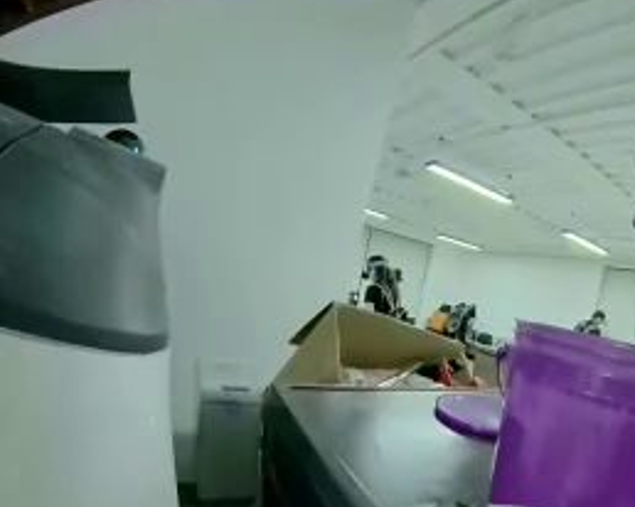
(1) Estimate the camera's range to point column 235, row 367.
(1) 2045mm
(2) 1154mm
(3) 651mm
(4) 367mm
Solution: 2
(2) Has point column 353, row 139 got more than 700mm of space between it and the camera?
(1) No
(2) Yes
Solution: 2
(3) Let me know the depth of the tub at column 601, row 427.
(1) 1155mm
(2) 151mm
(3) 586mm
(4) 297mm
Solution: 2
